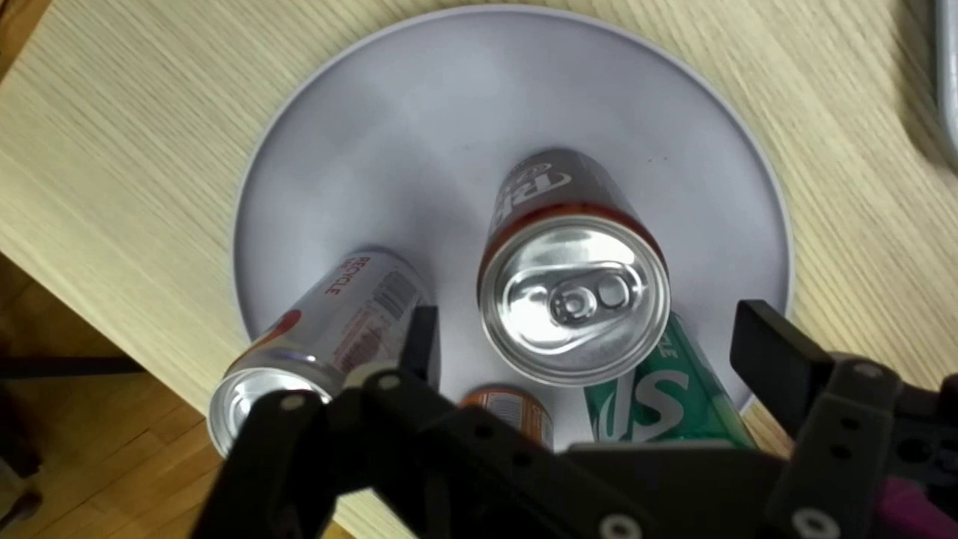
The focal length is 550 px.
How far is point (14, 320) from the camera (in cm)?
121.9
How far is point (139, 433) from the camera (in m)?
1.32
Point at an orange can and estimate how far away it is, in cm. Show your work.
Location: (507, 401)
Edge pixels: (476, 389), (551, 427)
Apparent size = √((551 - 476)² + (427 - 389)²) = 84 px
Physical size ≈ 4.4 cm
Depth = focal length · physical size / apparent size = 550 · 4.4 / 84 = 28.8 cm
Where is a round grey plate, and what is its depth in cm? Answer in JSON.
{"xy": [480, 84], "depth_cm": 23.3}
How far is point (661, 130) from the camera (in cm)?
23.3
